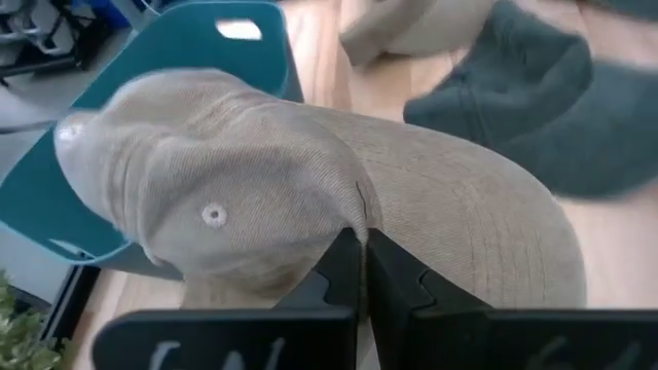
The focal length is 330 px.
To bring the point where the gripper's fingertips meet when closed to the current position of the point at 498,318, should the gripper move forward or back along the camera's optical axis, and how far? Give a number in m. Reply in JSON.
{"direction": "back", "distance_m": 0.075}

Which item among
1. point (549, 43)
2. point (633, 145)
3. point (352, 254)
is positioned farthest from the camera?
point (549, 43)

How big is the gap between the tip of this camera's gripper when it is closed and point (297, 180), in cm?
3.1

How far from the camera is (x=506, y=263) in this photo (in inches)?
4.76

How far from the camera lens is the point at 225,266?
0.410 feet

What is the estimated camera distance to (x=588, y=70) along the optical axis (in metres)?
0.27

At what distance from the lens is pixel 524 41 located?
30.4cm

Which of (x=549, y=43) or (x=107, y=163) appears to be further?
(x=549, y=43)

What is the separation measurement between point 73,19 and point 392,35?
11.045 feet

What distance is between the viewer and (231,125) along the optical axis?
0.13 m

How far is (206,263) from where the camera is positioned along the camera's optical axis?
12.6 cm

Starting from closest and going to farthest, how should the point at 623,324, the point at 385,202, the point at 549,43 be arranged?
the point at 623,324
the point at 385,202
the point at 549,43

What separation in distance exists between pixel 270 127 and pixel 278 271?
0.05m

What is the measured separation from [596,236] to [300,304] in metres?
0.28

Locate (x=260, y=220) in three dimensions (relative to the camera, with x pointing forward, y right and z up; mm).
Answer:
(118, -25, -11)

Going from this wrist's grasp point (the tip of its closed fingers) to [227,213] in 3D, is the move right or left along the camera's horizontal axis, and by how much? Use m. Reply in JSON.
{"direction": "left", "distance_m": 0.048}

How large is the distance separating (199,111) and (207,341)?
115 mm

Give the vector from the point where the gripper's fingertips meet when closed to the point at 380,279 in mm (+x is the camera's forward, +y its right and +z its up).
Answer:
(-32, 1, -2)

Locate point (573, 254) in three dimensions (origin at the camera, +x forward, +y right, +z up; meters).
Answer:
(0.126, 0.093, -0.025)

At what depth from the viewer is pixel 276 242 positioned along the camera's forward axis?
116 millimetres

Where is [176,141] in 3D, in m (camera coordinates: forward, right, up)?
(0.121, -0.057, 0.017)

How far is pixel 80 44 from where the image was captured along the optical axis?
266.8 cm

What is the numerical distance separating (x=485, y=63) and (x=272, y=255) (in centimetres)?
33.4

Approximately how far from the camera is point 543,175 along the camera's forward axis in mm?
268

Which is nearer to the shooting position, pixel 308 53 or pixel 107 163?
pixel 107 163

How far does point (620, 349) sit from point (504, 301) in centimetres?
9.0

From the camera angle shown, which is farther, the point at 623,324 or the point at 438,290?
the point at 438,290
